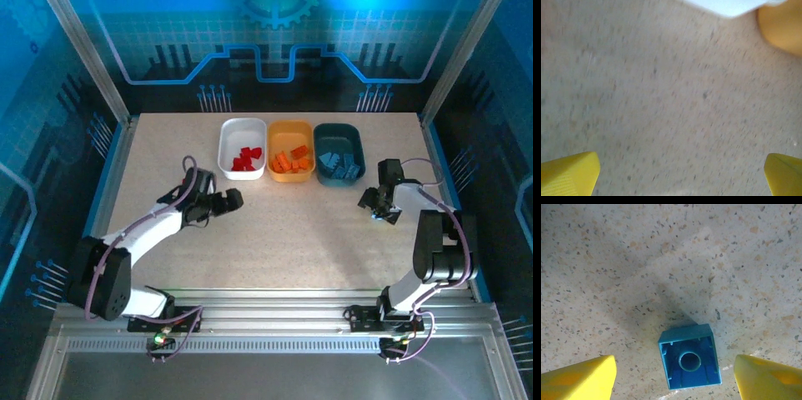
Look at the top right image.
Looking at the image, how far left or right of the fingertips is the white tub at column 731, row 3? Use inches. Right by 1.9in
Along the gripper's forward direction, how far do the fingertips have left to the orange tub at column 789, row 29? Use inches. Roughly 5.7in
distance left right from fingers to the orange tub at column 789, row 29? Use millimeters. Right by 124mm
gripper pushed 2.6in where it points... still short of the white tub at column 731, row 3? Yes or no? Yes
